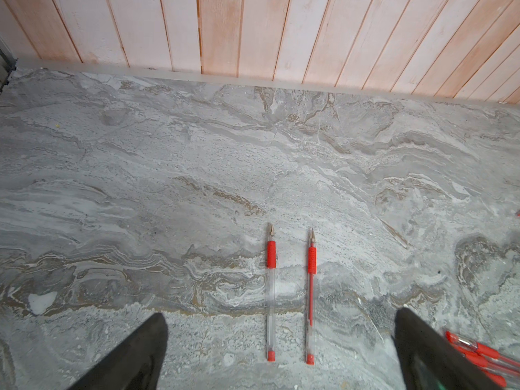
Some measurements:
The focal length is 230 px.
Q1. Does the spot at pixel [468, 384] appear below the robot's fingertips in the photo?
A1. yes

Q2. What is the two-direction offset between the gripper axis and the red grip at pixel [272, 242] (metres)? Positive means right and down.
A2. [-0.011, 0.091]

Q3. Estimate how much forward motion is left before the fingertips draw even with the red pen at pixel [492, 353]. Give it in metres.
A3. 0.101

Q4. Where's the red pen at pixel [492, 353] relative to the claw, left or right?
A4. right

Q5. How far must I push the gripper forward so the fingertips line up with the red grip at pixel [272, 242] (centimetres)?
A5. 15.6

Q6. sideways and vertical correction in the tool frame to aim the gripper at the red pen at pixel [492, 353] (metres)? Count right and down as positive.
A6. [0.253, 0.202]

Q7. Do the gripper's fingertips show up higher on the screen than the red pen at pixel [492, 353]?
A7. yes

